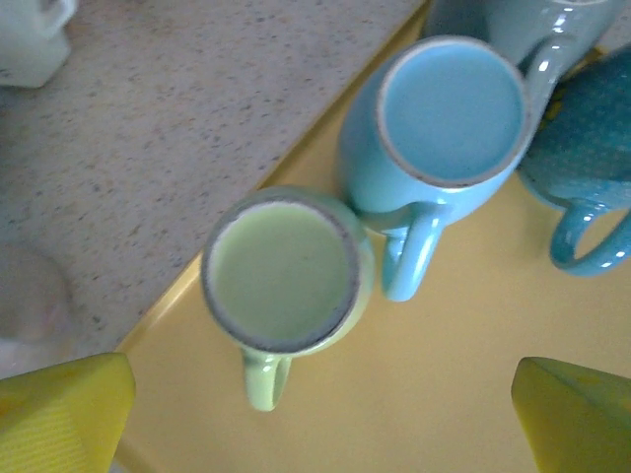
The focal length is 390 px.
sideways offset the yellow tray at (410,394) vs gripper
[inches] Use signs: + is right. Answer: 2
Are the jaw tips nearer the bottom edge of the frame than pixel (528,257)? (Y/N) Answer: Y
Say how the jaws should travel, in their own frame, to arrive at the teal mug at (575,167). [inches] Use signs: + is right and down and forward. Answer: [5, -1, 5]
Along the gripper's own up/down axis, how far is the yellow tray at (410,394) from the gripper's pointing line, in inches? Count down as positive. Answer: 5
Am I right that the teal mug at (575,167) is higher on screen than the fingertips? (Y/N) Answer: Y
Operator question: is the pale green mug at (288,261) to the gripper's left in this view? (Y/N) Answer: Y
